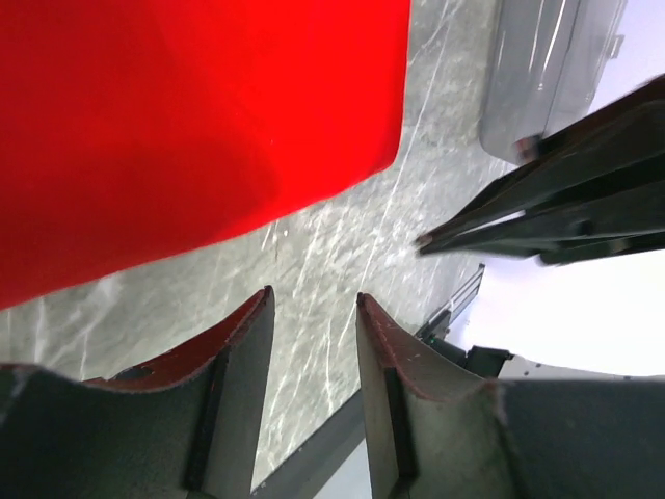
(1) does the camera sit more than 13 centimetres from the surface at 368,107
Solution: yes
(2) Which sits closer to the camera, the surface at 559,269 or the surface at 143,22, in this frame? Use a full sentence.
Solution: Of the two, the surface at 559,269 and the surface at 143,22, the one nearest the camera is the surface at 143,22.
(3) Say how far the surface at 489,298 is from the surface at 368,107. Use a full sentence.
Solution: A straight line from the surface at 489,298 to the surface at 368,107 would be 71.9 centimetres long.
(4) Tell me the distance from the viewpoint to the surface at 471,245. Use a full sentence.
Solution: Measured from the camera, the surface at 471,245 is 20.8 centimetres away.
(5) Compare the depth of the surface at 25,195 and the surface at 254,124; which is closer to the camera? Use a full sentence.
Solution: From the camera's viewpoint, the closer of the surface at 25,195 and the surface at 254,124 is the surface at 25,195.
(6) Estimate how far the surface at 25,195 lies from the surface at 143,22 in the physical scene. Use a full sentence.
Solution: Measured point to point, the surface at 143,22 and the surface at 25,195 are 7.2 centimetres apart.
